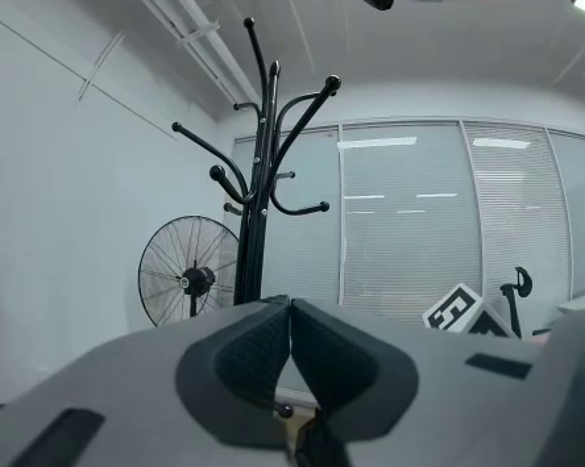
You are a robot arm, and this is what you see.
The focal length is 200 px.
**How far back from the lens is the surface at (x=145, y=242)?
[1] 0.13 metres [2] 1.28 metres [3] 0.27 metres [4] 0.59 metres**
[2]

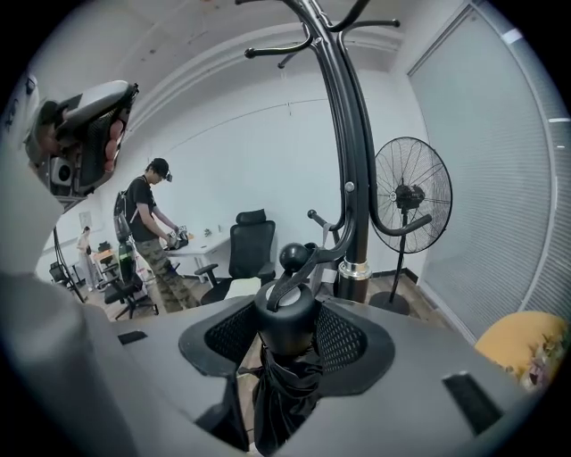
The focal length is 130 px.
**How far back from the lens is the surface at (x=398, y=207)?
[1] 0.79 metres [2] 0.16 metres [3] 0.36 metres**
[1]

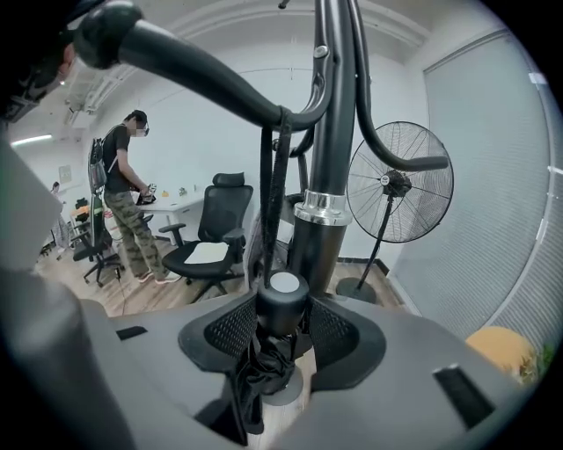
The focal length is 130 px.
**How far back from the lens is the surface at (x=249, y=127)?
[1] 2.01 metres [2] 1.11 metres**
[2]

